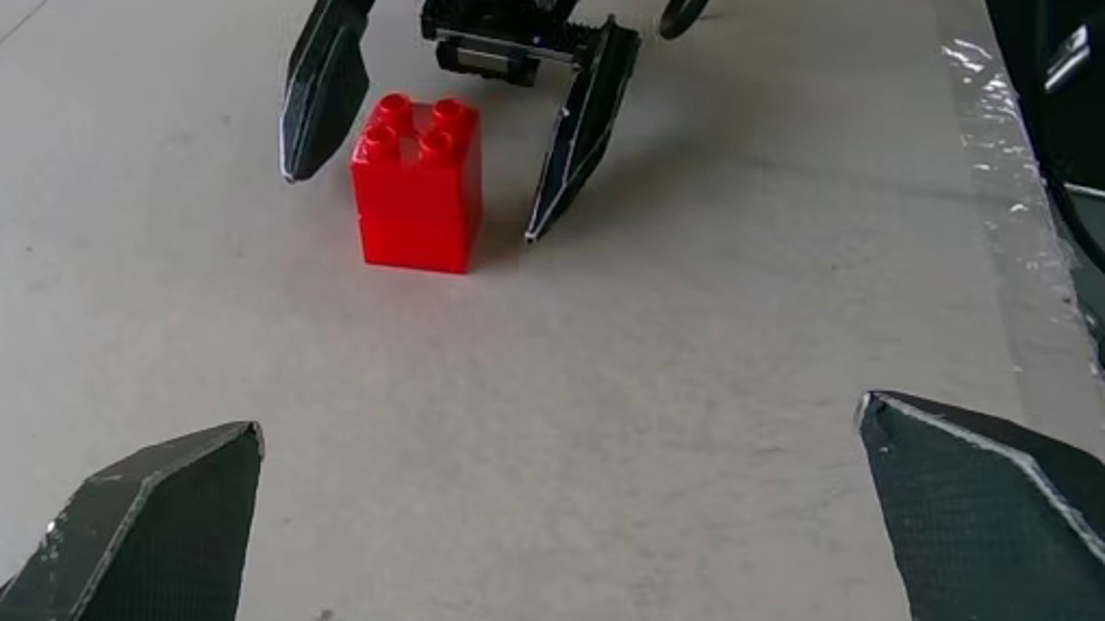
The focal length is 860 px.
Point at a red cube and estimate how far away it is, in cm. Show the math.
Location: (417, 185)
Endpoints: (415, 103), (415, 268)
Span in the image = 268 - 103 = 165 px
Physical span: about 4.8 cm
Distance = focal length * physical span / span in the image = 860 * 4.8 / 165 = 25.0 cm
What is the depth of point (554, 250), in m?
0.259
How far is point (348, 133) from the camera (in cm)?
29.6
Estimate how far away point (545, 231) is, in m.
0.262
